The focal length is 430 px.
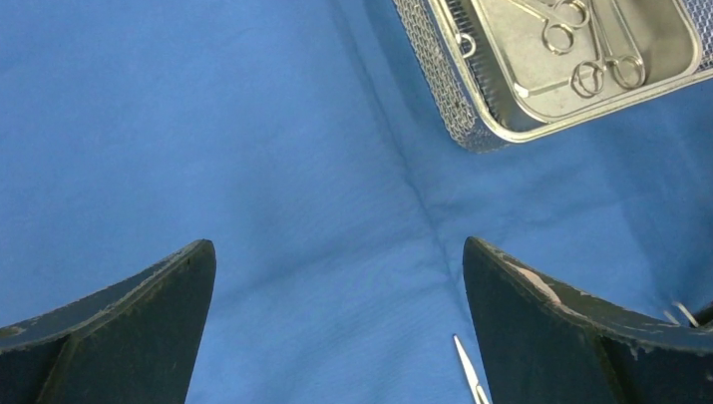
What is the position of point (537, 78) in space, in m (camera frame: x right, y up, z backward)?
(0.145, 0.099, -0.346)

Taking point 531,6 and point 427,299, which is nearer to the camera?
point 427,299

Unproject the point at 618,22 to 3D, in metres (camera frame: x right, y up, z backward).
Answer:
(0.220, 0.151, -0.363)

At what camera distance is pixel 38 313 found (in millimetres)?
273

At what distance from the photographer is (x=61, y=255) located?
28.0 centimetres

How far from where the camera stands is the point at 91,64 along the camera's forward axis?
0.988 ft

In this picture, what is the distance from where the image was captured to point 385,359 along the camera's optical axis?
0.301 m

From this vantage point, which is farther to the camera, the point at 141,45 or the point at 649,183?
the point at 649,183

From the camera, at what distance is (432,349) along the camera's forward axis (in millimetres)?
307

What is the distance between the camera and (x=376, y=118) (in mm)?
326

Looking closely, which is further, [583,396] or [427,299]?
[427,299]

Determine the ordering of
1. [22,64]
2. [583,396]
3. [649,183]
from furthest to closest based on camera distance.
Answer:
[649,183] → [22,64] → [583,396]

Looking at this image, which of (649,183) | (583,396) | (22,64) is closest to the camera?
(583,396)

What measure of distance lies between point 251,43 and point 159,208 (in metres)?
0.140

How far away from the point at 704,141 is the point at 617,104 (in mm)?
147

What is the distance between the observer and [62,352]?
66 millimetres

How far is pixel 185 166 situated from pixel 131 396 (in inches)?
9.25

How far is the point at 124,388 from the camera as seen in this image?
8.5 centimetres

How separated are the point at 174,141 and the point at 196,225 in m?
0.063

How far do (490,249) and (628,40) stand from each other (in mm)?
335

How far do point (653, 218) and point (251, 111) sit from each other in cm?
32.5

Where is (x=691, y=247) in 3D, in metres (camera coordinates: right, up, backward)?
(0.266, -0.036, -0.349)

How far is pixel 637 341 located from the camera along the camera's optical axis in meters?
0.066
